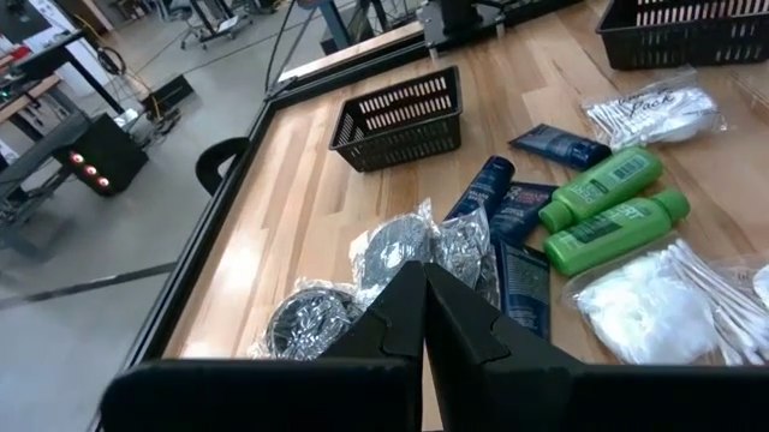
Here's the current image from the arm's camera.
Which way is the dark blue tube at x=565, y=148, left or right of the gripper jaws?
From what I can see, right.
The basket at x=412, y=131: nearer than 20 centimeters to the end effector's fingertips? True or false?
False
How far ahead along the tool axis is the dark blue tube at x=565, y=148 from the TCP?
25.7 centimeters forward.
